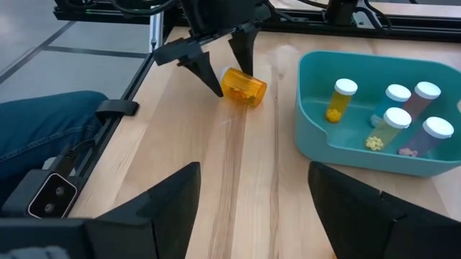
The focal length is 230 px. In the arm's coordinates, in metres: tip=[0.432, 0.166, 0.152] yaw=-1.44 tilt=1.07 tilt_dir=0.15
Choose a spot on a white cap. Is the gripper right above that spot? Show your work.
White cap: at (437, 126)
Spot straight below the gripper: (247, 254)
Gap right in the image ~ 0.210 m
Gap up in the image ~ 0.111 m
Image right, in the arm's axes = (cos(yaw), sin(yaw)) = (cos(-1.44), sin(-1.44)) = (0.130, -0.991)
Image up, in the arm's axes = (-sin(yaw), cos(yaw)) = (0.991, 0.130)
Move = gap right * image right + gap up * image up = 0.210 * (0.130, -0.991) + 0.111 * (0.991, 0.130) = (0.137, -0.194) m
New position = tip + move = (0.432, 0.166) + (0.137, -0.194) = (0.569, -0.028) m
Length of the move = sqrt(0.137**2 + (-0.194)**2) = 0.237 m
Lined up (within 0.02 m)? 0.237 >= 0.02, so no
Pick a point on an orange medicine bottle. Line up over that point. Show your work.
Orange medicine bottle: at (243, 88)
Spot straight below the gripper: (247, 254)
Gap right in the image ~ 0.003 m
Gap up in the image ~ 0.217 m
Image right, in the arm's axes = (cos(yaw), sin(yaw)) = (cos(-1.44), sin(-1.44)) = (0.130, -0.991)
Image up, in the arm's axes = (-sin(yaw), cos(yaw)) = (0.991, 0.130)
Move = gap right * image right + gap up * image up = 0.003 * (0.130, -0.991) + 0.217 * (0.991, 0.130) = (0.215, 0.025) m
New position = tip + move = (0.432, 0.166) + (0.215, 0.025) = (0.647, 0.191) m
Length of the move = sqrt(0.215**2 + 0.025**2) = 0.216 m
Lined up already (within 0.02 m)? 0.216 >= 0.02, so no
